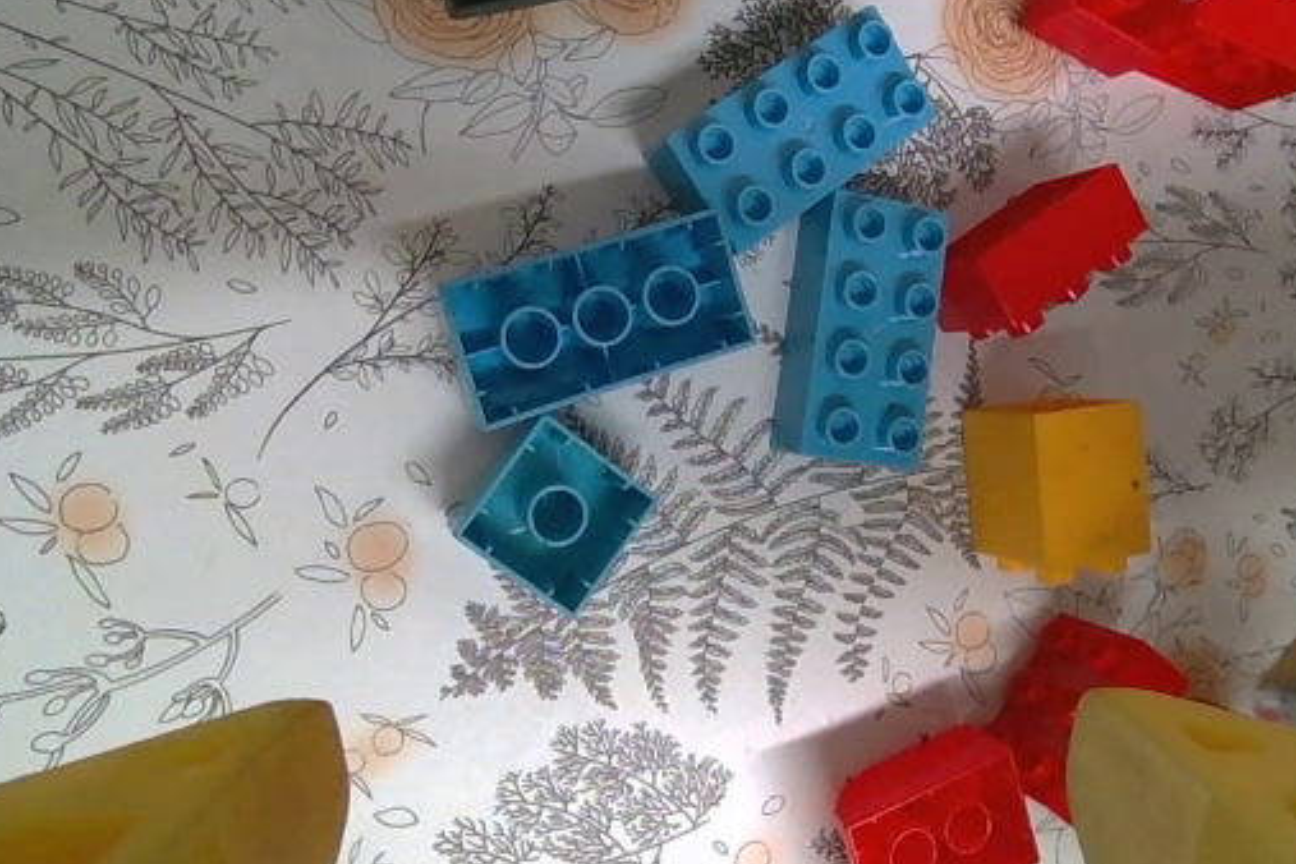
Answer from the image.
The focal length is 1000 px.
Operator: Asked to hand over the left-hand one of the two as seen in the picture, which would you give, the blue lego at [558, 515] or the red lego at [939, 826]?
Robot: the blue lego
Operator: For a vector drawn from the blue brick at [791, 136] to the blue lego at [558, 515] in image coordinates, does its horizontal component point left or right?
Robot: left
